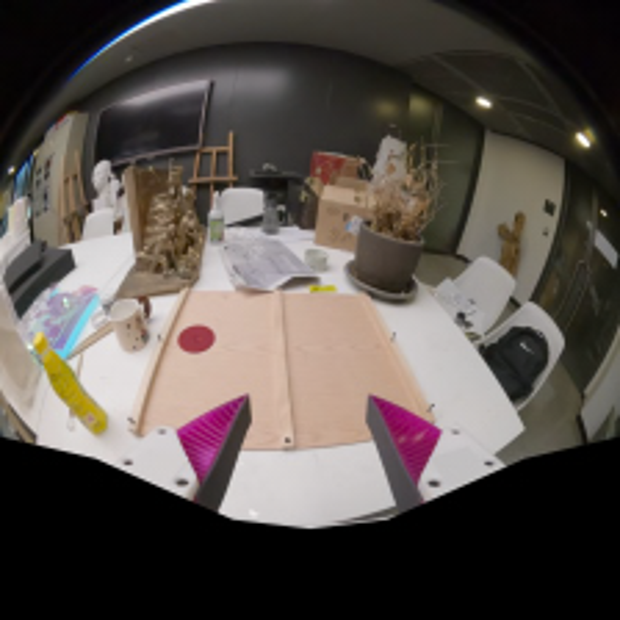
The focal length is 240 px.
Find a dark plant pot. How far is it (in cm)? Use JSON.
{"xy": [388, 261], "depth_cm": 70.2}
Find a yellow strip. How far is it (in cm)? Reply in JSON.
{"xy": [322, 289], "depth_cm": 76.1}
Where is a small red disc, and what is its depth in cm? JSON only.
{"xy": [197, 339], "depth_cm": 51.6}
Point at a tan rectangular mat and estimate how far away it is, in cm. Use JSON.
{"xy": [292, 361], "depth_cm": 50.9}
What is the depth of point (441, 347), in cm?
60.8
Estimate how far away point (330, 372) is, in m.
0.498
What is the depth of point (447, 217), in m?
3.193
